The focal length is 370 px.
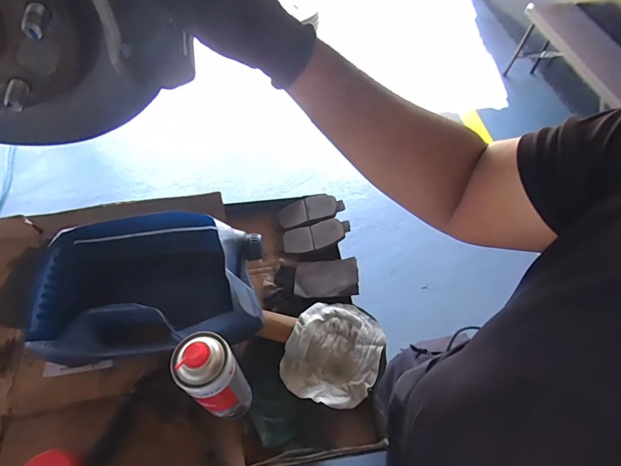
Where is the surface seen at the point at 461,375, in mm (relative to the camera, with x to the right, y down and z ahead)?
(140, 132, 342)

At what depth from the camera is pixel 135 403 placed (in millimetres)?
548

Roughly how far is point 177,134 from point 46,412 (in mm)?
1587

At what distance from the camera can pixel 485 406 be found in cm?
29.2

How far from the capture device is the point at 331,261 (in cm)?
67.5

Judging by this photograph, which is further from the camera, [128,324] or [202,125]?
[202,125]

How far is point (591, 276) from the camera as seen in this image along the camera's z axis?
226 mm

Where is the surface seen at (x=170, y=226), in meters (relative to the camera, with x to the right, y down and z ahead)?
(-0.240, -0.011, 0.644)

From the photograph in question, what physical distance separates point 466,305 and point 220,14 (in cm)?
151.6

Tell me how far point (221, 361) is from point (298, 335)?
18.8cm

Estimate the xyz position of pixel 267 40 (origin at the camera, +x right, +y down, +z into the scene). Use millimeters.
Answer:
(-34, -155, 302)

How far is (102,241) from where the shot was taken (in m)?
0.661

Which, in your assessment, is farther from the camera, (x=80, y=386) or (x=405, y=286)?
(x=405, y=286)

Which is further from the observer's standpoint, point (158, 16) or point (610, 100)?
point (610, 100)

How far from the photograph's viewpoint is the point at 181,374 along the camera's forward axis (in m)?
0.399

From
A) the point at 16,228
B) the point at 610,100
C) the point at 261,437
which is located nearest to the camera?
the point at 261,437

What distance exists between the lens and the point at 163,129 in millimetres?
1898

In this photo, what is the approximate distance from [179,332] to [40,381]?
0.874ft

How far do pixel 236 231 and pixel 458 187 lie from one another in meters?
0.378

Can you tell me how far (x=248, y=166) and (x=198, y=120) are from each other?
369 millimetres

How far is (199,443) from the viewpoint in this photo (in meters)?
0.522

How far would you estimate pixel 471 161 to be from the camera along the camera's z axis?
0.356 metres

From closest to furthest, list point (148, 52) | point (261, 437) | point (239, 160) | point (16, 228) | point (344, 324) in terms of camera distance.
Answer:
point (148, 52) < point (261, 437) < point (344, 324) < point (16, 228) < point (239, 160)
